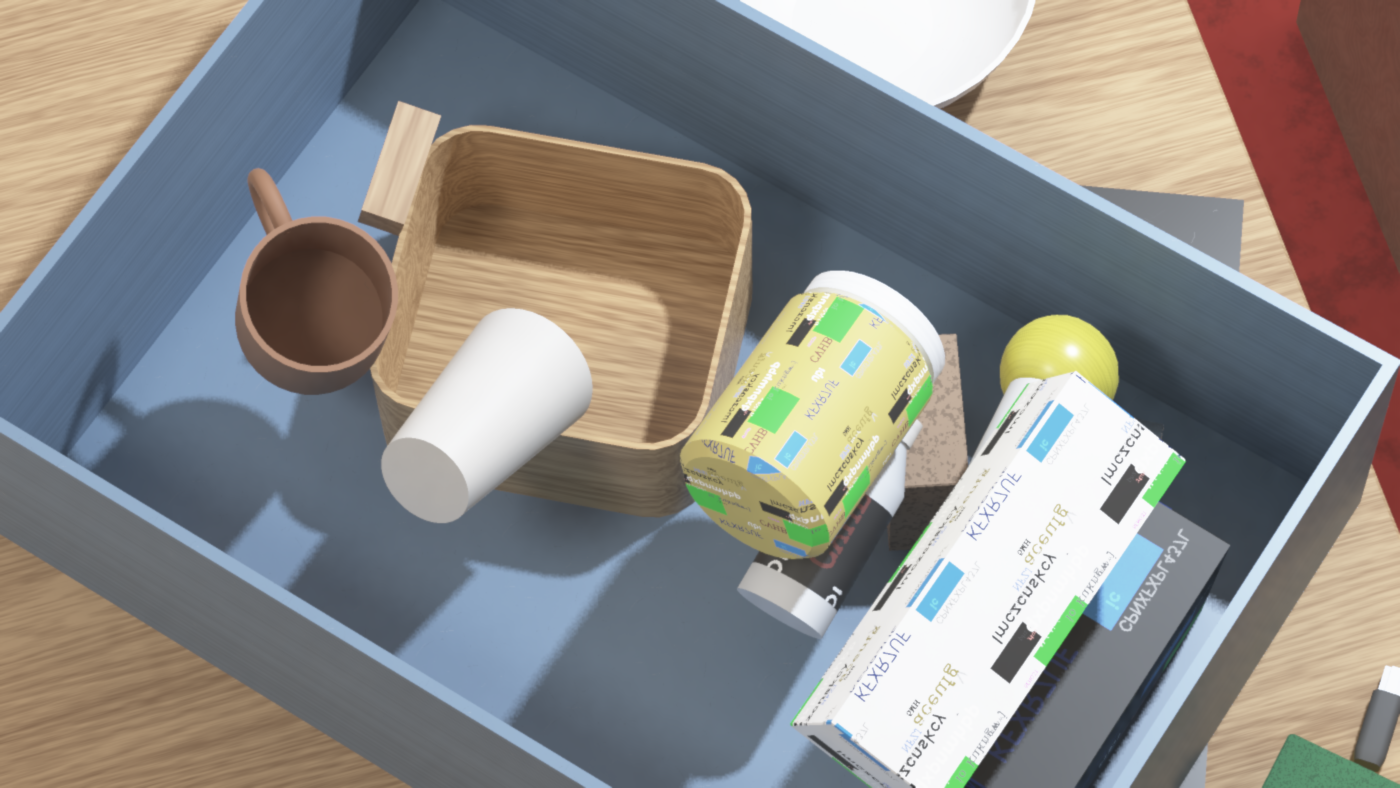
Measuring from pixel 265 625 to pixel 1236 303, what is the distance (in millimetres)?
508

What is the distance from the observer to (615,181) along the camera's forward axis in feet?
7.43

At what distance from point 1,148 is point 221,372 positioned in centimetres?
19.1

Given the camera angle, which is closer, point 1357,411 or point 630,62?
point 1357,411

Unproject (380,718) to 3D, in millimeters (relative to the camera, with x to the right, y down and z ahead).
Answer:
(-159, 161, 2108)

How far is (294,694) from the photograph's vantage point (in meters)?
2.17

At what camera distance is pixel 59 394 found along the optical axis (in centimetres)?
221.2

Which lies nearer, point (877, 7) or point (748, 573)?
point (748, 573)

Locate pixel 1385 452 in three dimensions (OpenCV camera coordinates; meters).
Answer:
(0.517, 0.044, 3.205)

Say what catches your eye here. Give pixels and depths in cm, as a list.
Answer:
- bin (593,273): 229.9 cm
- plug (1379,722): 216.9 cm

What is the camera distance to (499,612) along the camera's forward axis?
7.277 feet

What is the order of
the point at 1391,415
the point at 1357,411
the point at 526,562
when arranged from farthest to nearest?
the point at 1391,415
the point at 526,562
the point at 1357,411

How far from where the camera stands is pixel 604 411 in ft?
7.42

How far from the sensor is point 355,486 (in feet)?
7.38

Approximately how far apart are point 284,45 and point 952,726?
0.54m

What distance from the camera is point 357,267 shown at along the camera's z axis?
2188 mm

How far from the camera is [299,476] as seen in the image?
225.4 centimetres

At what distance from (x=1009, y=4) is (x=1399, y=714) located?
17.73 inches
